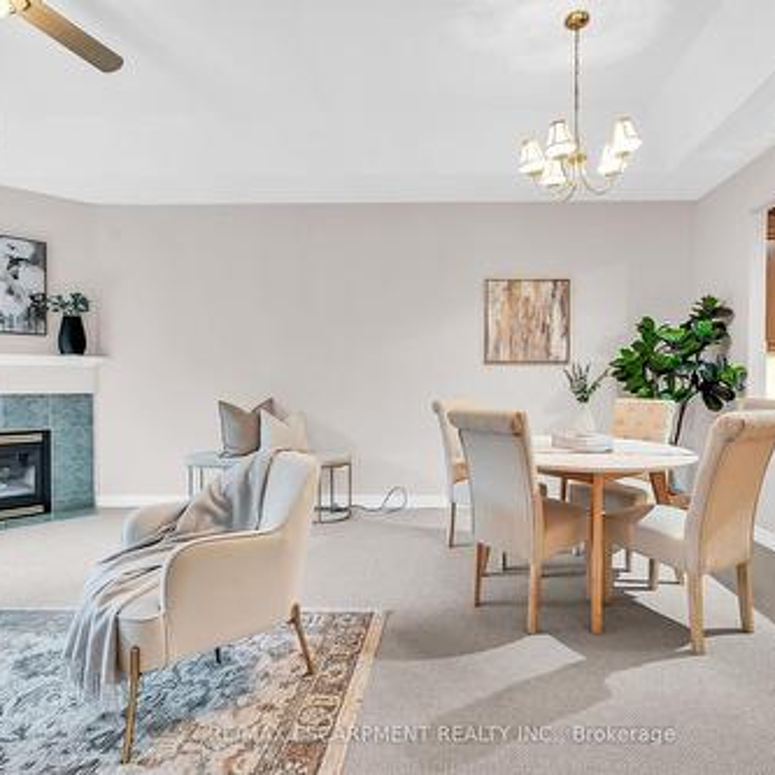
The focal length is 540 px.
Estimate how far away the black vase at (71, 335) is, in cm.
460.5
